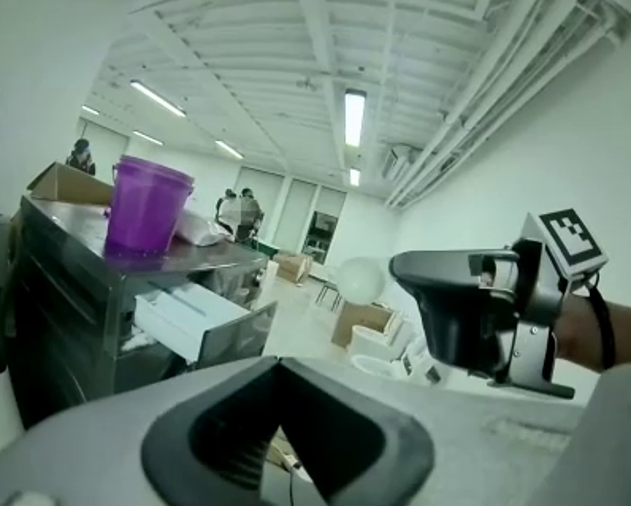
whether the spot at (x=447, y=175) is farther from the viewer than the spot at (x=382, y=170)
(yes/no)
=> no
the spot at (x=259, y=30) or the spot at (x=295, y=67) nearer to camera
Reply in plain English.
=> Out of the spot at (x=259, y=30) and the spot at (x=295, y=67), closest to the camera is the spot at (x=259, y=30).
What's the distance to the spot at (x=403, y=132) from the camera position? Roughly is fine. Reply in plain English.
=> The depth at the spot at (x=403, y=132) is 2.9 m.
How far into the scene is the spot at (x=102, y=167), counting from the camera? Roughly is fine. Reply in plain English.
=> The range from the camera to the spot at (x=102, y=167) is 3.4 m.
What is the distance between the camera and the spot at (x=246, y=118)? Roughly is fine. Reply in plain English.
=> The spot at (x=246, y=118) has a depth from the camera of 3.6 m.
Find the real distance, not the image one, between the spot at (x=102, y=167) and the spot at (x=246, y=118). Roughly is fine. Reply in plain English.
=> The straight-line distance between the spot at (x=102, y=167) and the spot at (x=246, y=118) is 3.1 m.
